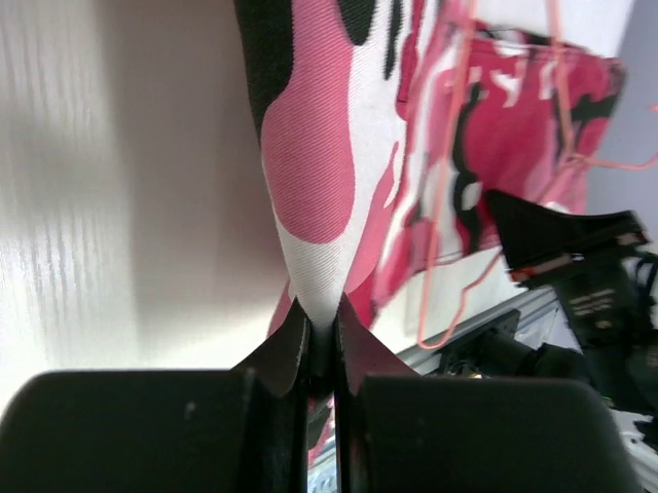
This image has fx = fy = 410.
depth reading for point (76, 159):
18.5 centimeters.
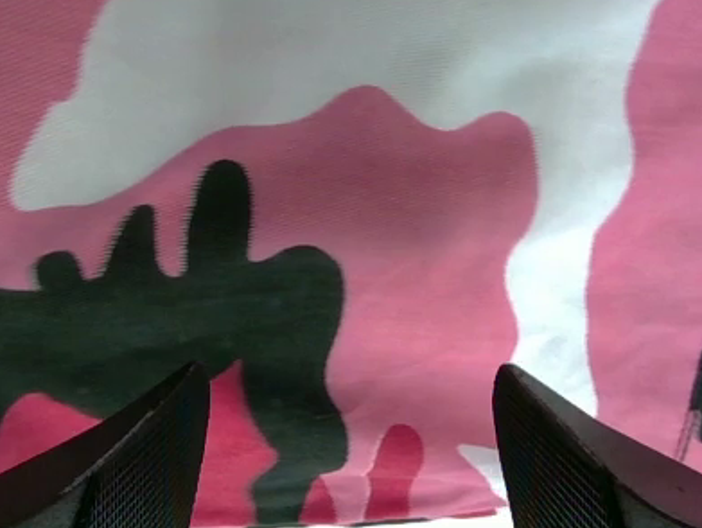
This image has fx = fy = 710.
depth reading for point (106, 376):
17.3 centimeters.
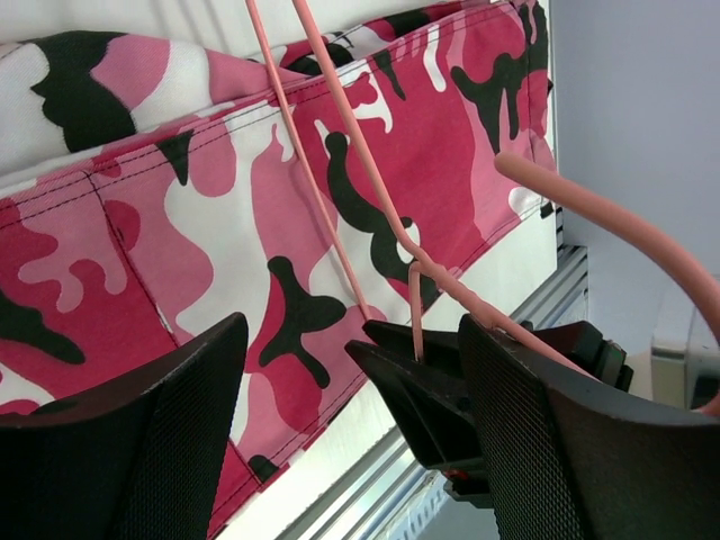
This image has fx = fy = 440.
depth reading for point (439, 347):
22.6 centimeters.
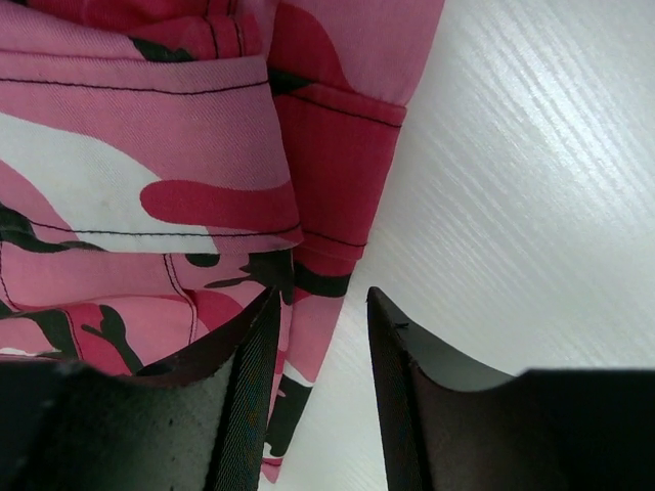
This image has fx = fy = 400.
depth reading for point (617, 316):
16.3 centimeters.
